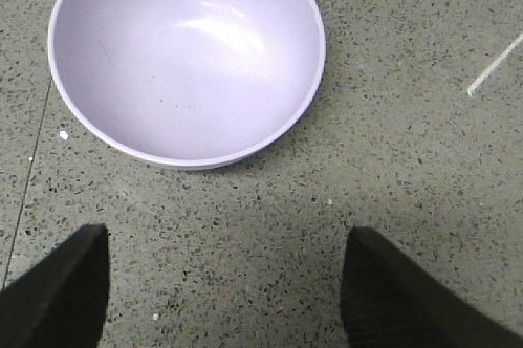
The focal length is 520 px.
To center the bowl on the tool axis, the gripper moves 2 centimeters to the left and 1 centimeter up.
